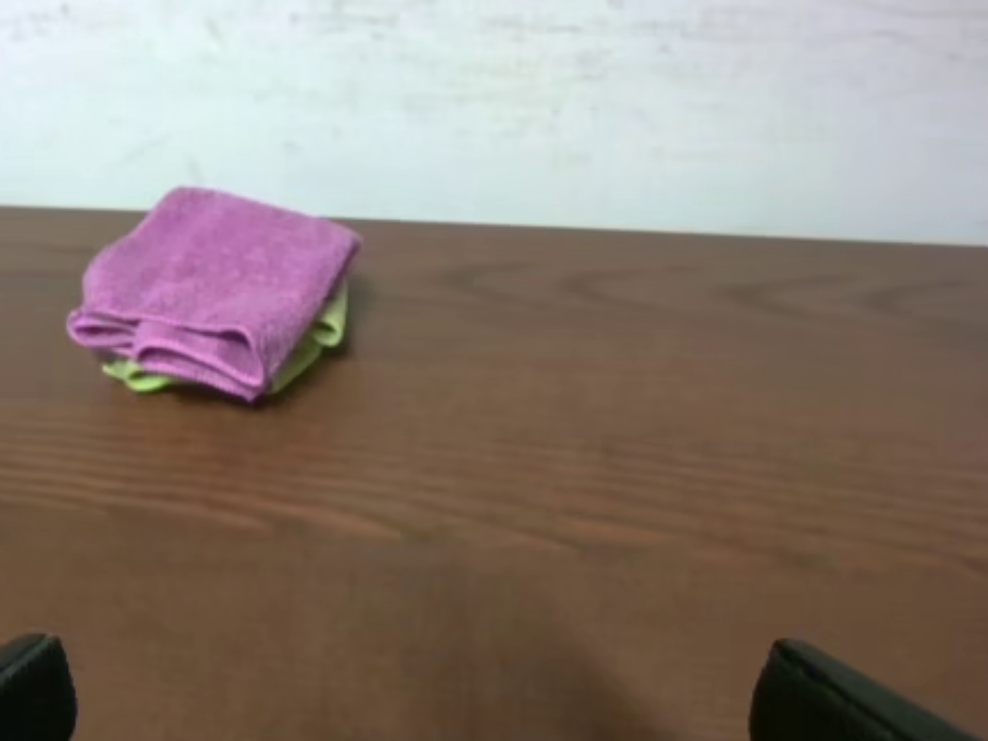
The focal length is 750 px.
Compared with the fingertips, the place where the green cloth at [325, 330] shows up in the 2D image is higher.
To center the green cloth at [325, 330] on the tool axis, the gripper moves 1.8 inches left and 2.8 inches down.
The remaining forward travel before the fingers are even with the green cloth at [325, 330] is 12.9 inches.
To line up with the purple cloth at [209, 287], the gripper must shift left.
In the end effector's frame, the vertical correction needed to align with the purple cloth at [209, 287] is 1.7 inches down.
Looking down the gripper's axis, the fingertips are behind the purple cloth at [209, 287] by 12.5 inches.
